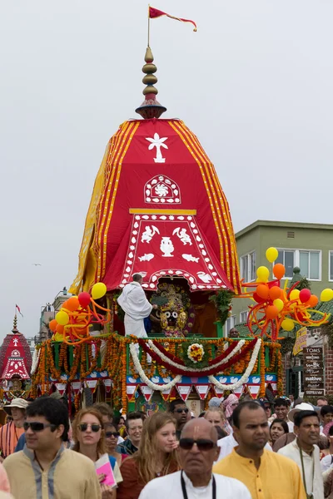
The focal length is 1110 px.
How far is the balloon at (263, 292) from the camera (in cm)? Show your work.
Edges: (263, 283), (263, 299)
Actual size ~ 33.4 cm
Apparent size = 299 - 283 = 16 px
Depth = focal length * actual size / apparent size = 1110 * 33.4 / 16 = 2317.1 cm
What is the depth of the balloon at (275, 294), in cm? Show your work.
Edges: (273, 286), (273, 300)
Actual size ~ 31.5 cm
Apparent size = 300 - 286 = 14 px
Depth = focal length * actual size / apparent size = 1110 * 31.5 / 14 = 2497.5 cm
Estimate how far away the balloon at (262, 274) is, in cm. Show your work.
Edges: (263, 266), (263, 283)
Actual size ~ 36.5 cm
Apparent size = 283 - 266 = 17 px
Depth = focal length * actual size / apparent size = 1110 * 36.5 / 17 = 2383.2 cm
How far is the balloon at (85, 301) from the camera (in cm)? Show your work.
Edges: (84, 291), (84, 308)
Actual size ~ 34.7 cm
Apparent size = 308 - 291 = 17 px
Depth = focal length * actual size / apparent size = 1110 * 34.7 / 17 = 2265.7 cm
